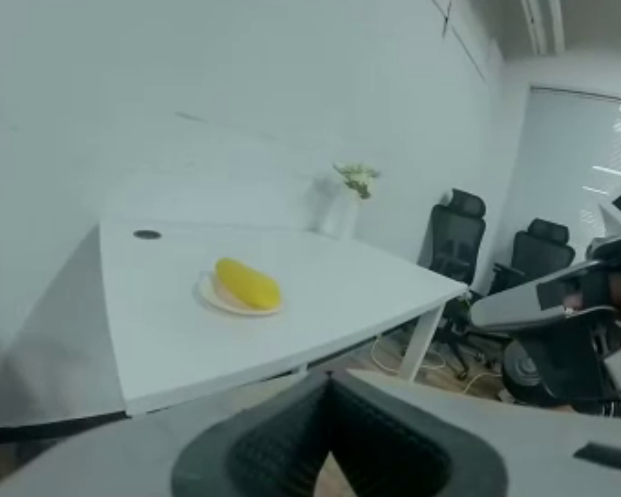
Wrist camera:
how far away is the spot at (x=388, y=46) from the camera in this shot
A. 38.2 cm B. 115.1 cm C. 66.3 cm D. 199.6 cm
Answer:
B.
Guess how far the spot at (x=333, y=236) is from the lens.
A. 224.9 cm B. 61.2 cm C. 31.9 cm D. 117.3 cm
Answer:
D.
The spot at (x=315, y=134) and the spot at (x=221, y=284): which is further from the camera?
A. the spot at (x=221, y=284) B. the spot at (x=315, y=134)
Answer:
B.
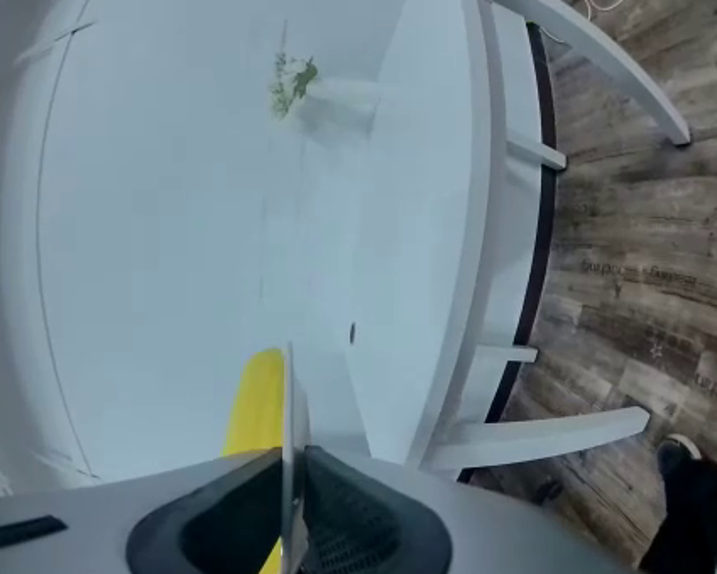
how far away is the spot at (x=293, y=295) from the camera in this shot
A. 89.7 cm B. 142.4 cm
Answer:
A.
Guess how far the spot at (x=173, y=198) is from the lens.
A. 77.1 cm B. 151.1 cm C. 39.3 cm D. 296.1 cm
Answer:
A.
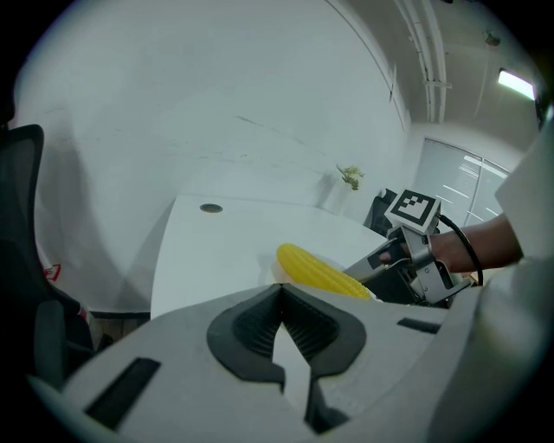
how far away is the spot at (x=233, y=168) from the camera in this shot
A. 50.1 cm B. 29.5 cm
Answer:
A.
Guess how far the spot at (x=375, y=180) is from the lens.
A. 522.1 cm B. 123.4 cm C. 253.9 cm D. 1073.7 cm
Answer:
B.
